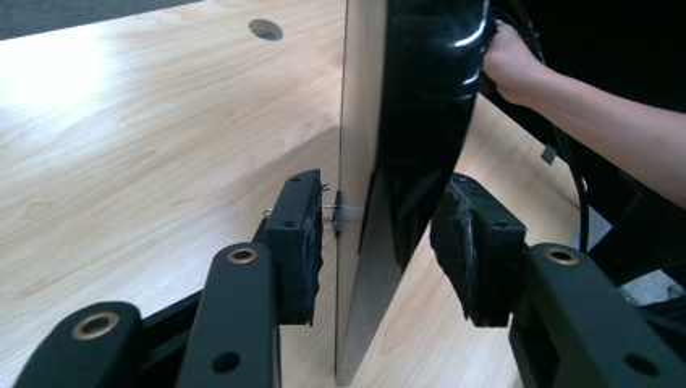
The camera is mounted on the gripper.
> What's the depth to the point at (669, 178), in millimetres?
approximately 385mm
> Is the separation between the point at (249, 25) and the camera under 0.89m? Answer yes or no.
yes
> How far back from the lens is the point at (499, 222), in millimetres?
approximately 80mm
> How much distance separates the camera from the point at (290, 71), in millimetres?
approximately 471mm
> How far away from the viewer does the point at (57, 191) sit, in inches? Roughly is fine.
approximately 11in
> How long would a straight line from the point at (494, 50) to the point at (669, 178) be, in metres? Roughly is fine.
approximately 0.24m
